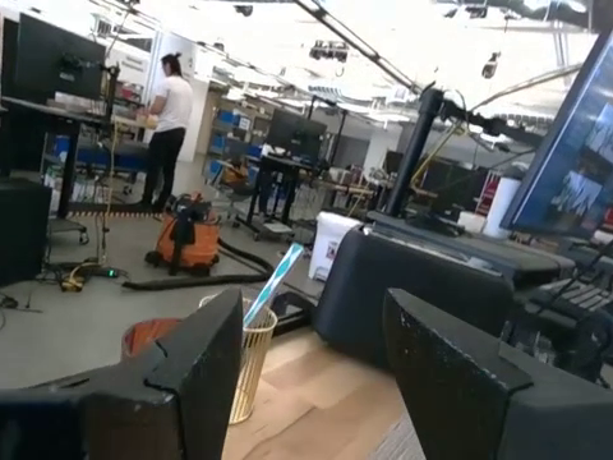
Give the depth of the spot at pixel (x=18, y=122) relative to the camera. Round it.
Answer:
Roughly 116 inches
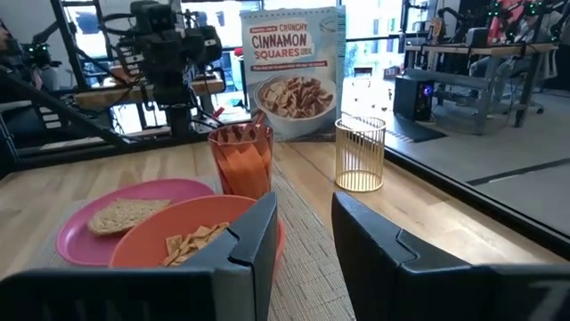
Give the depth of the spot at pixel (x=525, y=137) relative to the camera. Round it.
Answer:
Roughly 108 inches
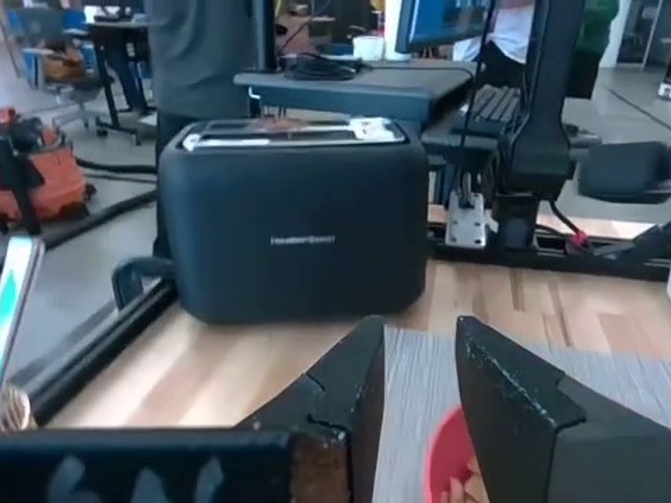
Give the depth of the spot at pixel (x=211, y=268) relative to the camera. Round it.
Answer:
Roughly 16 inches
